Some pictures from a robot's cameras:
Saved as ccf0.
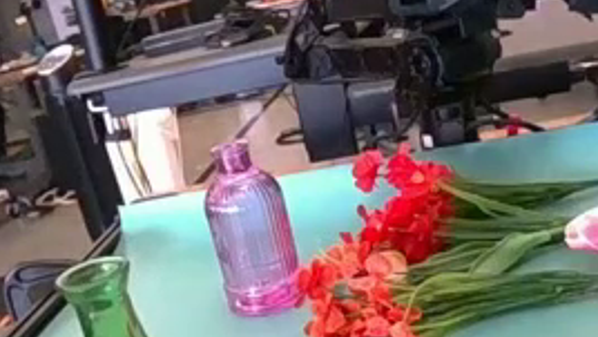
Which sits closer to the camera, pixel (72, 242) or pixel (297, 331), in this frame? pixel (297, 331)
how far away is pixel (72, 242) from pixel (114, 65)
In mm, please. 2624
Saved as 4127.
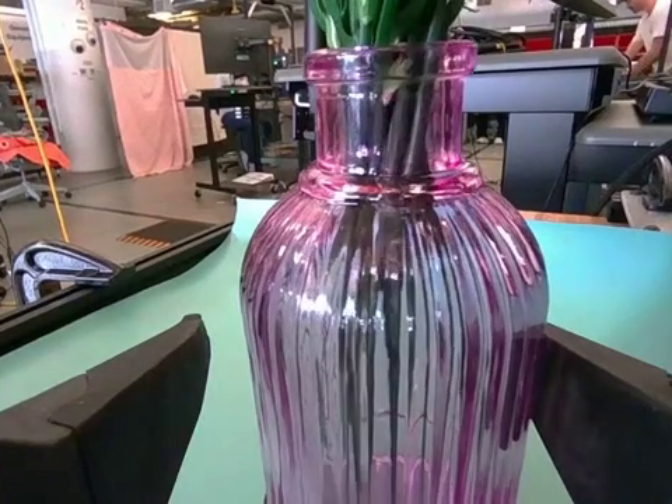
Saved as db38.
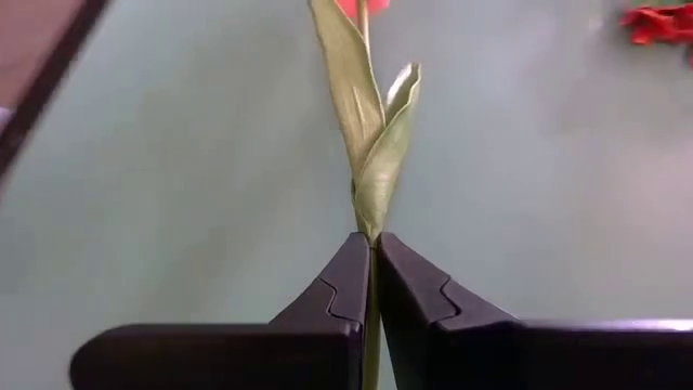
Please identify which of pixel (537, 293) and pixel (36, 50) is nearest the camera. pixel (537, 293)
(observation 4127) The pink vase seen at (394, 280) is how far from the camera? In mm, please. 79
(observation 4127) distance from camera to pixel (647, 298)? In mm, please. 232
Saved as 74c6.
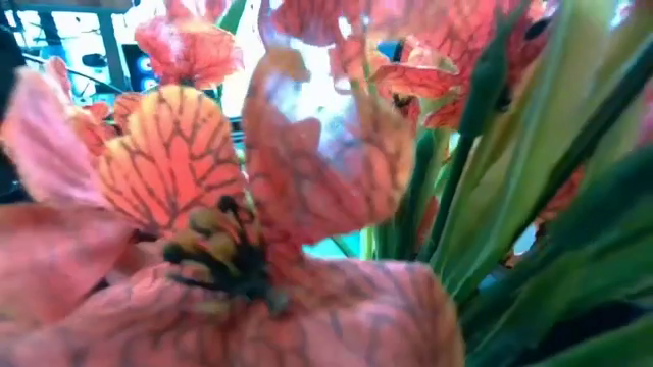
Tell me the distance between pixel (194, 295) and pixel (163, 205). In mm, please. 18
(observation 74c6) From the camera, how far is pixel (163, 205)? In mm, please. 64
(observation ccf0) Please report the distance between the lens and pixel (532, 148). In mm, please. 714
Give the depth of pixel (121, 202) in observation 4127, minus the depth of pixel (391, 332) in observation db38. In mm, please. 3883
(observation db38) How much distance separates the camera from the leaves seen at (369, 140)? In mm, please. 126
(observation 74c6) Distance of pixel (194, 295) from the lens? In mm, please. 61
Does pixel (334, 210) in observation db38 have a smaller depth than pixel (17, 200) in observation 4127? Yes.
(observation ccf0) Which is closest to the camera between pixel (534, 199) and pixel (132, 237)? pixel (534, 199)
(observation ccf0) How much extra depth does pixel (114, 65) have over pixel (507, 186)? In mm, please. 557
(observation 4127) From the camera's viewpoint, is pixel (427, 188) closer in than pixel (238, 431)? Yes.
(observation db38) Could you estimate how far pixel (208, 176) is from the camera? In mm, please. 161
